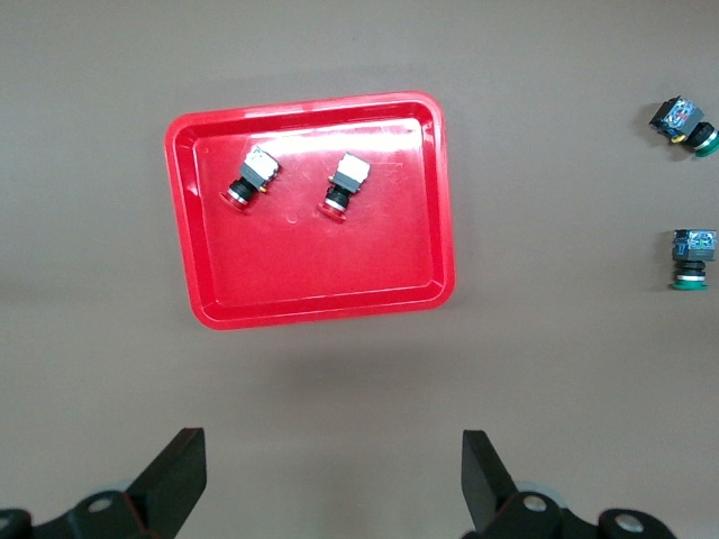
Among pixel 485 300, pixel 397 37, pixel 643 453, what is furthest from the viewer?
pixel 643 453

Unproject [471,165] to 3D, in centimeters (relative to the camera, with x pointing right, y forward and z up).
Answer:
(13.7, 54.8, 13.7)

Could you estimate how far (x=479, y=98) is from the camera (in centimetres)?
53.5

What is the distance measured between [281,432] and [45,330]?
0.340 metres

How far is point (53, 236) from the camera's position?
55.0 cm

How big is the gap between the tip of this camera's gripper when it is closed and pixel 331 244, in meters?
0.407

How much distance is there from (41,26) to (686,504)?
106.4 cm

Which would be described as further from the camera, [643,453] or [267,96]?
[643,453]

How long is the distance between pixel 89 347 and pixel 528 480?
634mm

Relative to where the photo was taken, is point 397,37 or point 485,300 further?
point 485,300

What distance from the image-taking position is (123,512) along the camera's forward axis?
101 mm

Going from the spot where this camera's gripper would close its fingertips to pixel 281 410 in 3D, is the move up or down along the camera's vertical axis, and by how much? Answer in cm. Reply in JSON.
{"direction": "down", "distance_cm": 12.4}

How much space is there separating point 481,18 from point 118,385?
66.2cm

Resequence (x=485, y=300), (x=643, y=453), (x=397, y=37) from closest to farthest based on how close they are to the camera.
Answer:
(x=397, y=37)
(x=485, y=300)
(x=643, y=453)

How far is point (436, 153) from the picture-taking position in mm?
519

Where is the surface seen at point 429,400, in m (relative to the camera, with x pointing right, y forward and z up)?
(0.091, 0.596, -0.173)

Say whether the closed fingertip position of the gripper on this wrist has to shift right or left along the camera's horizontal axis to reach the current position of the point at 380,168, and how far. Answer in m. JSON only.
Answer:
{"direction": "right", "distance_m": 0.032}

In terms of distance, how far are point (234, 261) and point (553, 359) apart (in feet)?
1.465

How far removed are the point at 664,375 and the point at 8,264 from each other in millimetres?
888

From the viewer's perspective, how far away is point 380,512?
0.622 metres

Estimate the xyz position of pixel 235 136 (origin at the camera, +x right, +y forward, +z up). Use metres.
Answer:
(-0.157, 0.534, 0.170)

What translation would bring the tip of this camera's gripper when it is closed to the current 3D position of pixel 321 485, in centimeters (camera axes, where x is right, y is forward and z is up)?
(-4.8, 44.9, -23.7)

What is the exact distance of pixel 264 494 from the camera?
614mm

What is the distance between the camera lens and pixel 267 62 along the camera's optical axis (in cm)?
52.3

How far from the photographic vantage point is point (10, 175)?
1.760 ft

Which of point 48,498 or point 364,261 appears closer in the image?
point 364,261

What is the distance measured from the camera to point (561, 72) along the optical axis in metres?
0.532
